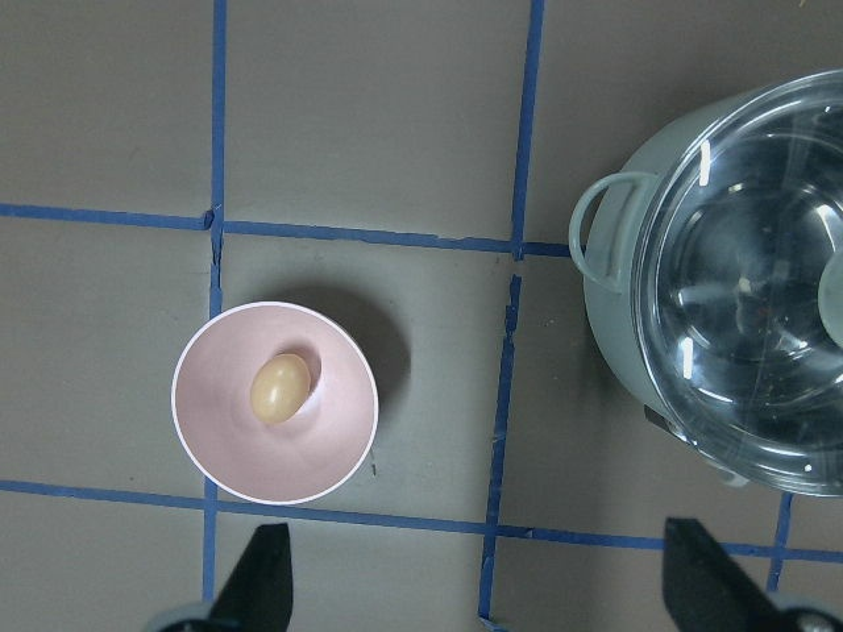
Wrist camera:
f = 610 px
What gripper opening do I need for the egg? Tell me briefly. 44 millimeters or so.
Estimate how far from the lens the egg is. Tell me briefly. About 473 millimeters from the camera.
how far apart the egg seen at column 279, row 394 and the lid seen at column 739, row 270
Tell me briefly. 354 millimeters or so.
